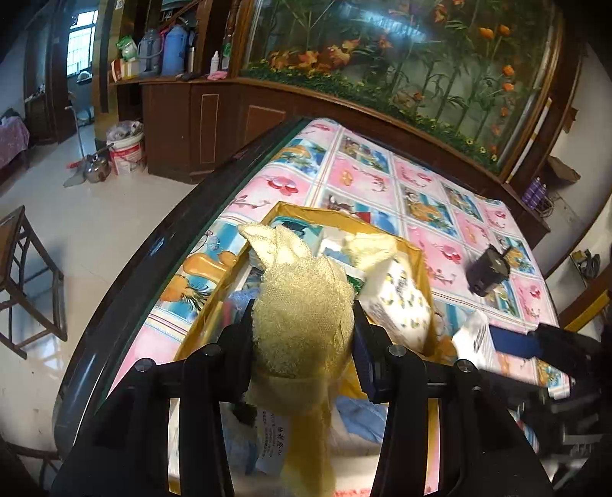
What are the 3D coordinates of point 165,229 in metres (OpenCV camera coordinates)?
(-0.164, -0.025, 0.245)

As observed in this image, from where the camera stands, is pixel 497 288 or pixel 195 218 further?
pixel 497 288

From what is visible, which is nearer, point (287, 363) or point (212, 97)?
point (287, 363)

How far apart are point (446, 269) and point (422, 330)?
0.19m

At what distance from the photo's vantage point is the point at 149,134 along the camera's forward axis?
120.1 cm

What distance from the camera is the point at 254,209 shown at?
11.34 inches

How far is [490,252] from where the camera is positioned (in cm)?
28.3

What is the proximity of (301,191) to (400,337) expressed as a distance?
251 mm

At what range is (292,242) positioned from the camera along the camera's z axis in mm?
132

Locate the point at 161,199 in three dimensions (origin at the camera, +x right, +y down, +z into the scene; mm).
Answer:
(-905, -321, 1283)

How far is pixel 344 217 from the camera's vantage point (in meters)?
0.26

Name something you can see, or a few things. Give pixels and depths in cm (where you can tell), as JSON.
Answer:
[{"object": "fish tank", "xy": [420, 57]}, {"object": "yellow knitted cloth", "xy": [301, 302], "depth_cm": 9.6}, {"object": "chair", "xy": [27, 283]}, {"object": "shallow yellow box", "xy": [415, 254], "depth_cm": 25.9}, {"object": "lemon-print tissue pack", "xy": [397, 302], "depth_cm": 16.4}, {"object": "white bucket", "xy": [126, 152], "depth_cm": 120.1}]

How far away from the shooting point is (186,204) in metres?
0.28

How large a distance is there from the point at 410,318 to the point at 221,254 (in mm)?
189

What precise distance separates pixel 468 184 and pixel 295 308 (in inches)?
61.02

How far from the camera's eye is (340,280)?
0.11m

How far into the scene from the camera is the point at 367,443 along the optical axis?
13.0cm

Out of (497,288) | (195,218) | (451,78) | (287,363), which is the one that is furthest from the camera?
(451,78)
